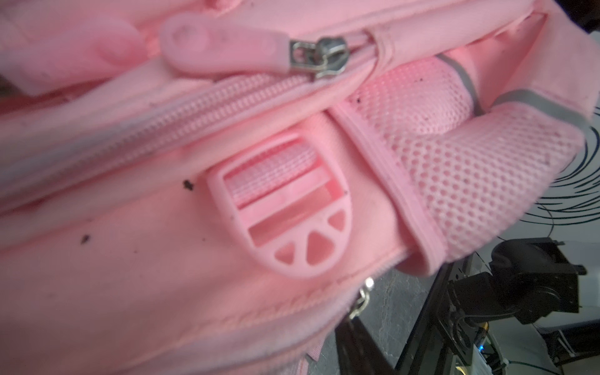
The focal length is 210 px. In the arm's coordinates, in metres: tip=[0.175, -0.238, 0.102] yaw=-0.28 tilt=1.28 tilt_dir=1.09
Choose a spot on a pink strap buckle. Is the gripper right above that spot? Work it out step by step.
Pink strap buckle: pixel (280, 188)
Spot straight below the gripper: (298, 307)
Offset right in the picture ≈ -0.040 m
Offset up in the picture ≈ 0.011 m
Picture right, in the arm's axes = (cos(yaw), sin(yaw)) = (cos(-0.28), sin(-0.28)) = (0.961, -0.276)
Picture up, in the arm's axes = (-sin(yaw), cos(yaw)) = (0.276, 0.961)
Move = offset right × picture right + offset up × picture up = -0.040 × (0.961, -0.276) + 0.011 × (0.276, 0.961) = (-0.035, 0.022) m
New position = tip + move = (0.175, -0.238) + (-0.035, 0.022) = (0.140, -0.216) m
Distance to move = √((-0.035)² + 0.022²) = 0.041 m
Lined up (within 0.02 m)? 0.041 ≥ 0.02, so no
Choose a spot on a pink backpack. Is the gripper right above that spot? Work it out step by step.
Pink backpack: pixel (230, 167)
Spot straight below the gripper: (298, 307)
Offset right in the picture ≈ -0.053 m
Offset up in the picture ≈ 0.015 m
Picture right, in the arm's axes = (cos(yaw), sin(yaw)) = (cos(-0.28), sin(-0.28)) = (0.961, -0.276)
Picture up, in the arm's axes = (-sin(yaw), cos(yaw)) = (0.276, 0.961)
Move = offset right × picture right + offset up × picture up = -0.053 × (0.961, -0.276) + 0.015 × (0.276, 0.961) = (-0.047, 0.029) m
New position = tip + move = (0.175, -0.238) + (-0.047, 0.029) = (0.128, -0.209) m
Distance to move = √((-0.047)² + 0.029²) = 0.055 m
Lined up (within 0.02 m)? 0.055 ≥ 0.02, so no
